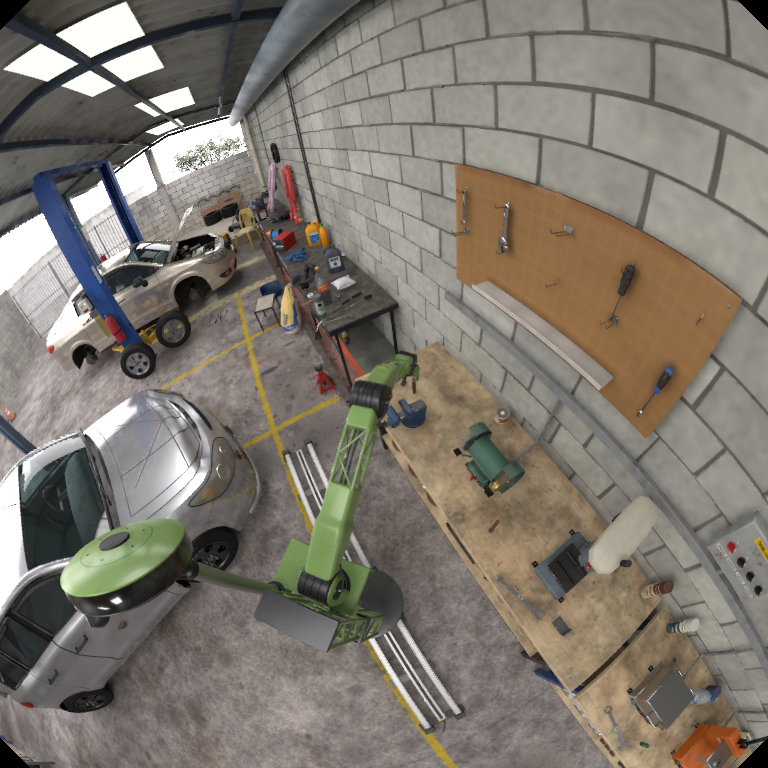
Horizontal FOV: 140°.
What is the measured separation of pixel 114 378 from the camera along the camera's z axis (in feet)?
13.04

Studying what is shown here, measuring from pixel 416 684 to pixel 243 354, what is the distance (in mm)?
3916

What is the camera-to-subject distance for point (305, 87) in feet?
6.34

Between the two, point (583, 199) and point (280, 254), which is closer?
point (583, 199)

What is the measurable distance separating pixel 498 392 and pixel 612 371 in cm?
85.8

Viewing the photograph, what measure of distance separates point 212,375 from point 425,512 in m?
3.04

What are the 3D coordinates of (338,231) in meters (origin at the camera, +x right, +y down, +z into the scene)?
(-0.492, -1.648, 3.106)

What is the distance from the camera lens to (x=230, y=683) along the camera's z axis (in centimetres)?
139.7

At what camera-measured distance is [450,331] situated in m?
1.97

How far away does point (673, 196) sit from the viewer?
1.489 feet

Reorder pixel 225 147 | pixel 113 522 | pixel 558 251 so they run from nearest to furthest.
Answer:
pixel 558 251 → pixel 113 522 → pixel 225 147

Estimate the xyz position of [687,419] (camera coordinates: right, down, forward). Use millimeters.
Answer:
(972, 114, 669)

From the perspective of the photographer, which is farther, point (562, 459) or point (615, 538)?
point (562, 459)

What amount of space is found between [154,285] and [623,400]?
5.67 m

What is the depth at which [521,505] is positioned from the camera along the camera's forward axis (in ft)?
4.49

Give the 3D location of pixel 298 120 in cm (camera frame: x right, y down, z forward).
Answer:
(-93.3, -287.4, 249.7)

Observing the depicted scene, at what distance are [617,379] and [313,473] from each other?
2.35m

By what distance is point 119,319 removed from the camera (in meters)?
3.28

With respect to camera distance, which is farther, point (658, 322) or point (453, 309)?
point (453, 309)

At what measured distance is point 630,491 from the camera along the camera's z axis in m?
1.00

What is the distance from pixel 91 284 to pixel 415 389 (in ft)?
14.37

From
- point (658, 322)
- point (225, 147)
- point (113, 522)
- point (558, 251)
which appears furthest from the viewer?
point (225, 147)

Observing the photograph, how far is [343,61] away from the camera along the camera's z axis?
1282 mm
